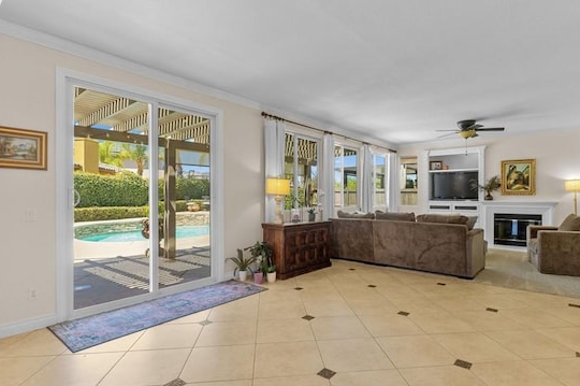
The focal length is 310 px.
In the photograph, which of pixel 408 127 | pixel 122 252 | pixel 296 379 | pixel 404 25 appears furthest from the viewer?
pixel 408 127

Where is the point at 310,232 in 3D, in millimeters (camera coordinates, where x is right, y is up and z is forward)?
(375, -695, 5301)

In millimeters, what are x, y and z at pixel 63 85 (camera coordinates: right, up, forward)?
(-2300, 1092, 3290)

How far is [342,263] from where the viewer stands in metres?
5.85

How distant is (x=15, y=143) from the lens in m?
3.01

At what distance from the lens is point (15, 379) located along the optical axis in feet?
7.26

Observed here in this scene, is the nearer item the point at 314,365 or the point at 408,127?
the point at 314,365

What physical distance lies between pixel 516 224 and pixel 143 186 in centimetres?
808

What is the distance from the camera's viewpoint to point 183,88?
4.31 metres

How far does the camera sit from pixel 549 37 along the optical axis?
2.99 m

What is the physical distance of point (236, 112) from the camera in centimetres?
497

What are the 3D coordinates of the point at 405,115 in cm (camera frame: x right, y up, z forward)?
(229, 152, 600)

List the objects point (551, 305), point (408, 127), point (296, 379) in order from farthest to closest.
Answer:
point (408, 127) → point (551, 305) → point (296, 379)

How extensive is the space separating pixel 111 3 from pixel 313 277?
13.4 feet

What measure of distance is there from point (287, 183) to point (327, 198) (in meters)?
1.81

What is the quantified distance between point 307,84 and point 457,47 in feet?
6.31

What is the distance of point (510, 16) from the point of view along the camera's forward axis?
2658mm

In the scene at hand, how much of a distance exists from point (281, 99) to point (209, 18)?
2.38 meters

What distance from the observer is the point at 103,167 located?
370 centimetres

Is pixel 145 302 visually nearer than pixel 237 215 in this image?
Yes

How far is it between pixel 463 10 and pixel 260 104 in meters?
3.35

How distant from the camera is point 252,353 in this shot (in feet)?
8.22

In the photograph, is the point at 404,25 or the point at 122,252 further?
the point at 122,252
